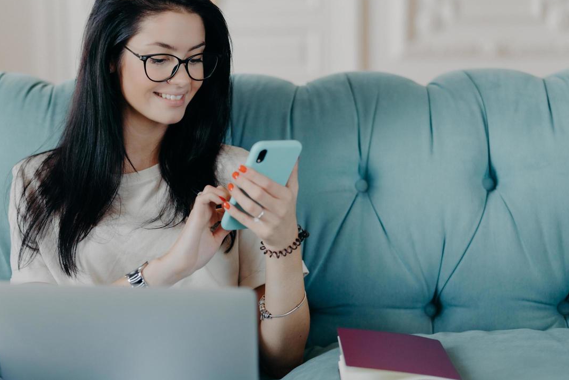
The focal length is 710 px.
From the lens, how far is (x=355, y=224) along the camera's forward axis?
1282 millimetres

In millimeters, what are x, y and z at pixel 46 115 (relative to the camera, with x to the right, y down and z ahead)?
(-443, -138, 1301)

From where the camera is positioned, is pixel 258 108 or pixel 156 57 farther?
pixel 258 108

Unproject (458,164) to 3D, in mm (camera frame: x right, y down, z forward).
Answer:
(313, -46, 1285)

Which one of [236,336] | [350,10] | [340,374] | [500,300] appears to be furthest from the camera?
[350,10]

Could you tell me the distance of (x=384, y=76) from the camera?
139 cm

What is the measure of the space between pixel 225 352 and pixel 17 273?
487 millimetres

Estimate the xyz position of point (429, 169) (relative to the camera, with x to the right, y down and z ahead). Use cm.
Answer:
(26, -4, 128)

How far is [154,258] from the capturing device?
1.14 metres

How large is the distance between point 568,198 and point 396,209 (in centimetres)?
30

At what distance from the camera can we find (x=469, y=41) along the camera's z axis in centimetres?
301

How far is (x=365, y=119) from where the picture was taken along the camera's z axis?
4.33ft

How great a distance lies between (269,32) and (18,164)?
1934 mm

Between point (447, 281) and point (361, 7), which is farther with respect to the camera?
point (361, 7)

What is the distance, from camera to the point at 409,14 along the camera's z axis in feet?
9.81

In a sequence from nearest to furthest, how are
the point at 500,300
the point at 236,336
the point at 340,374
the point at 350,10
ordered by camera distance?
the point at 236,336 → the point at 340,374 → the point at 500,300 → the point at 350,10

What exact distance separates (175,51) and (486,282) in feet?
2.20

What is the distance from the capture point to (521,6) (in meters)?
3.00

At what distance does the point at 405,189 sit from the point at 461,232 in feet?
0.40

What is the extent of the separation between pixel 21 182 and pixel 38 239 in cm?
12

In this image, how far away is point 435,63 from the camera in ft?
9.95

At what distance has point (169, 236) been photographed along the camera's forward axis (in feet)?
3.87
